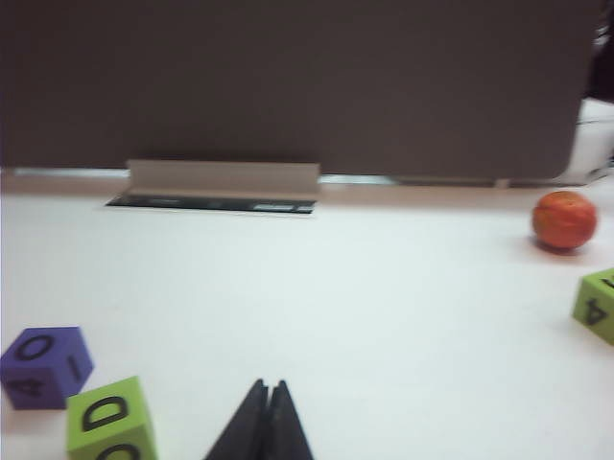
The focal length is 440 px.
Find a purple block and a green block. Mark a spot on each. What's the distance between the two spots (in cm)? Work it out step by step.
Purple block: pixel (42, 365), depth ≈ 35.6 cm
Green block: pixel (108, 421), depth ≈ 30.7 cm
Gap in the image plane ≈ 8.0 cm
Depth gap = 35.6 - 30.7 = 4.9 cm
Distance = sqrt(gap in the image plane^2 + depth gap^2) = sqrt(8.0^2 + 4.9^2) = 9.4 cm
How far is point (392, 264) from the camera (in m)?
0.564
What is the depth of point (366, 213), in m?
0.703
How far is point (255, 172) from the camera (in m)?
0.788
